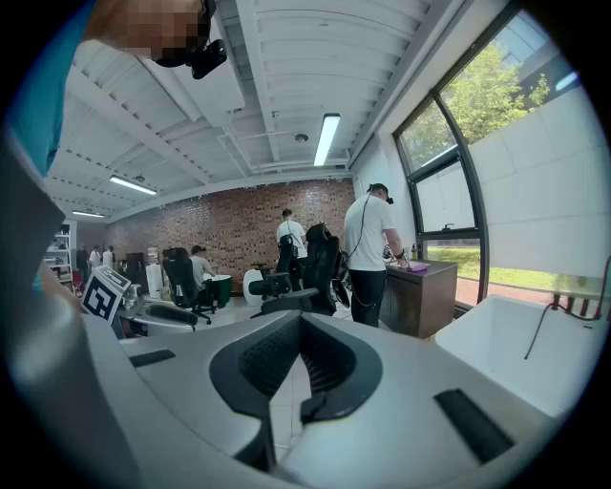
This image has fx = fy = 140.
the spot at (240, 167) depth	2.57 m
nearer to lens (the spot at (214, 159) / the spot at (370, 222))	the spot at (370, 222)
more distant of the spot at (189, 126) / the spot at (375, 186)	the spot at (189, 126)
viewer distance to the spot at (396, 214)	1.78 m
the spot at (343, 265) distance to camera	1.14 m
